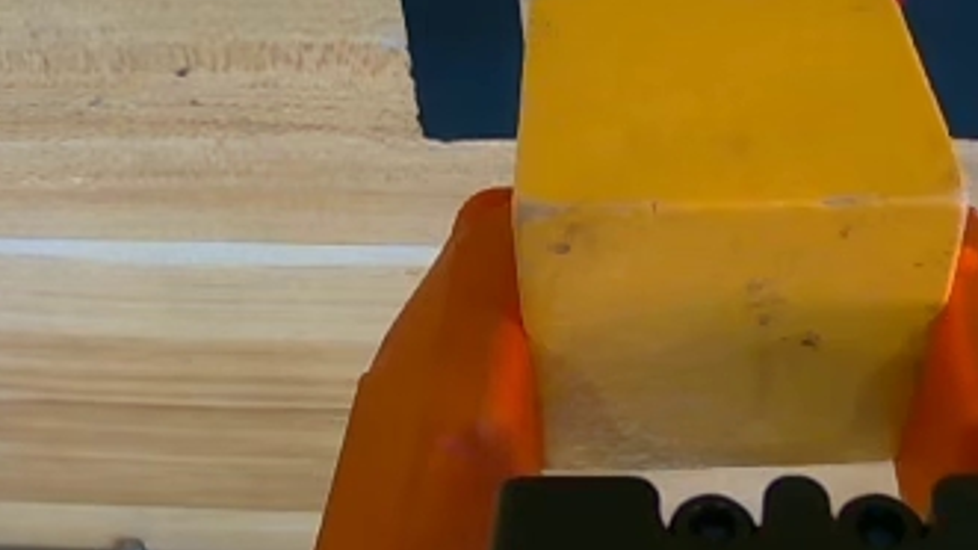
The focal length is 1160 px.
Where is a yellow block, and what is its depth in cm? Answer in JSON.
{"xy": [740, 202], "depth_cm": 10.5}
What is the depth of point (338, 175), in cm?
21.6
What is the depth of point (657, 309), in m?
0.113
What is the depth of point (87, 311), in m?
0.244
